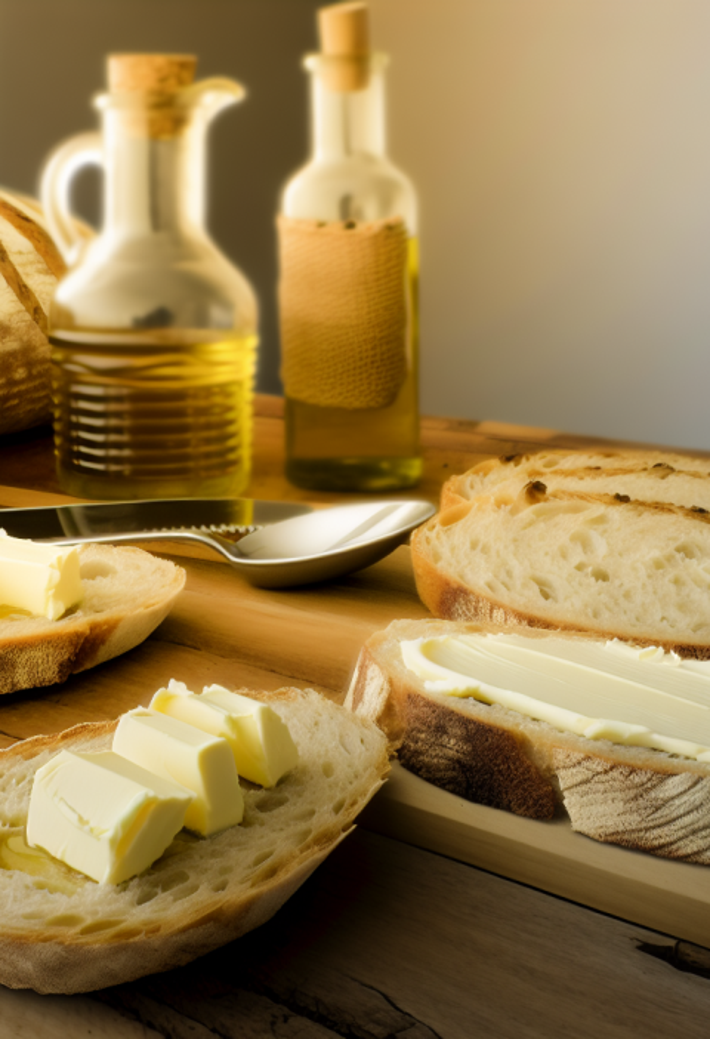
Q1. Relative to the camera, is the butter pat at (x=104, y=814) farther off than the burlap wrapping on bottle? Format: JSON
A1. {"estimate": false}

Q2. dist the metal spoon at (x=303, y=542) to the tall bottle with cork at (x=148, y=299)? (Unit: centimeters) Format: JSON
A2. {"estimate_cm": 13.1}

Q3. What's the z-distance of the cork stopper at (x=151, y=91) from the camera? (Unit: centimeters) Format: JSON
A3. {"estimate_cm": 65.5}

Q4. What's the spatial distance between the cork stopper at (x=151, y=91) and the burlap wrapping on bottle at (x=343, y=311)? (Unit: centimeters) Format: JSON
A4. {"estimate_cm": 12.4}

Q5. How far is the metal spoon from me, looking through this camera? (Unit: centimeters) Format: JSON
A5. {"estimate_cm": 61.3}

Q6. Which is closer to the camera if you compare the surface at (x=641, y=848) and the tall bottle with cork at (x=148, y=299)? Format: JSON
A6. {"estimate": "surface at (x=641, y=848)"}

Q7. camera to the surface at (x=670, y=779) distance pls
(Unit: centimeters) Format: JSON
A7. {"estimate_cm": 45.8}

